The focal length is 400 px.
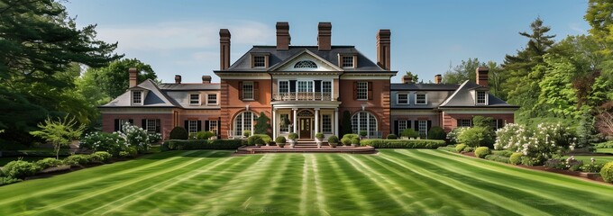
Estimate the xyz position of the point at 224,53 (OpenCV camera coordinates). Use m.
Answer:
(-8.08, -5.40, 39.44)

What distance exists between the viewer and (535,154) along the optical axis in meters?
19.4

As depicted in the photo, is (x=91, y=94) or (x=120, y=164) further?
(x=91, y=94)

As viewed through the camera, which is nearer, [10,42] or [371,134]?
[10,42]

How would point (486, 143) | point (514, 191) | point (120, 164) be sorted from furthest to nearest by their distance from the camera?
point (486, 143)
point (120, 164)
point (514, 191)

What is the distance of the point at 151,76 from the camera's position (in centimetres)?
6881

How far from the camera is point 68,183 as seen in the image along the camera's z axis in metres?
14.4

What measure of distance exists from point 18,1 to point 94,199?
22160 mm

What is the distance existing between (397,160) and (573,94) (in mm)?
29463

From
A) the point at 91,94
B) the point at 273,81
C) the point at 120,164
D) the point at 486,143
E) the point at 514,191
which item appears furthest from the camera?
the point at 91,94

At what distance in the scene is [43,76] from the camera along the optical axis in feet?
93.2

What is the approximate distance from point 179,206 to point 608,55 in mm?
47690

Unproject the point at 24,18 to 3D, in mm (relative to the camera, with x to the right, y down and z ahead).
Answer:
(-18695, -5952, 26438)

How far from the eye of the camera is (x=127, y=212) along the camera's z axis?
9.53 m

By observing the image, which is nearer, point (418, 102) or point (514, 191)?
point (514, 191)

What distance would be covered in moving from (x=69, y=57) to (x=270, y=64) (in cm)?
1795

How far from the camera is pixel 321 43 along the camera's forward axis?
41.2 metres

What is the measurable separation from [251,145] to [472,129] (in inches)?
697

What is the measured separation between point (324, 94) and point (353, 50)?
246 inches

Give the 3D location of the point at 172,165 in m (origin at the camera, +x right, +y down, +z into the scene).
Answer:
(-6.97, 2.98, 20.73)

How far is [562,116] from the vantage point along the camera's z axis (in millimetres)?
45500

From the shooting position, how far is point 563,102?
141 feet

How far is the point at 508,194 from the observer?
38.5 feet
